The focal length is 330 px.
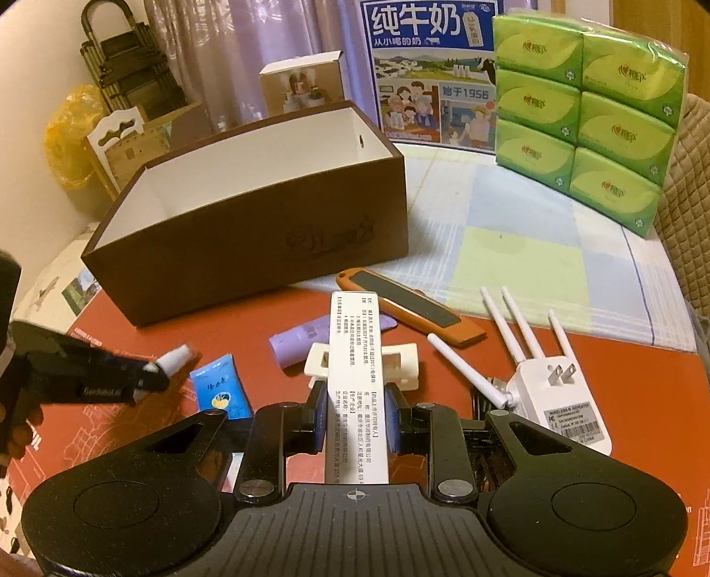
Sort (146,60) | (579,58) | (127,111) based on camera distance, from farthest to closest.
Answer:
1. (146,60)
2. (127,111)
3. (579,58)

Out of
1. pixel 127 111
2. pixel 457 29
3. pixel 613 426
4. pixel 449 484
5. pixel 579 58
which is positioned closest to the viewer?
pixel 449 484

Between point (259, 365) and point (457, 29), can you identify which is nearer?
point (259, 365)

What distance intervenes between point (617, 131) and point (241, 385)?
1.655 feet

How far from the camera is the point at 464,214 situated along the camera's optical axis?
0.407m

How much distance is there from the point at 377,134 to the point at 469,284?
0.191 m

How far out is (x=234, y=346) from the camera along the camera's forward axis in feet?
1.029

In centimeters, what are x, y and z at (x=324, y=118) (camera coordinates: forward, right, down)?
(46.4, -4.5, -25.6)

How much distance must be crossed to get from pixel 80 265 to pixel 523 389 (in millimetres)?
1518

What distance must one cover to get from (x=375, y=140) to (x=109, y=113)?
5.094ft

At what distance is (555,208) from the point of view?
39.6 cm

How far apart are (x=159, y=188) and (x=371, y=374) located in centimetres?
50.9

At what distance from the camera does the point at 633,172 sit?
298 millimetres

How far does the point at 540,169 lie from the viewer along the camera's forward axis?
0.422 metres

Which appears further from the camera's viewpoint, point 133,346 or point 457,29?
point 457,29

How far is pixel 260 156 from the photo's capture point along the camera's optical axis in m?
0.484

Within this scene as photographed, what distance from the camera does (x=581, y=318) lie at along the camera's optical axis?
0.894 ft

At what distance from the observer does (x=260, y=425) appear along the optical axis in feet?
0.260

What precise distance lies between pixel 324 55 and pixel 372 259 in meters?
0.393

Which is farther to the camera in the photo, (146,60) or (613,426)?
(146,60)

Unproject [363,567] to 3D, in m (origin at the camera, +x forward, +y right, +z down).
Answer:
(0.036, 0.001, 0.040)

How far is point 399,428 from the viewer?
0.302ft

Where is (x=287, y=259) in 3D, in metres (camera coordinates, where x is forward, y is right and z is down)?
(0.334, -0.067, -0.029)
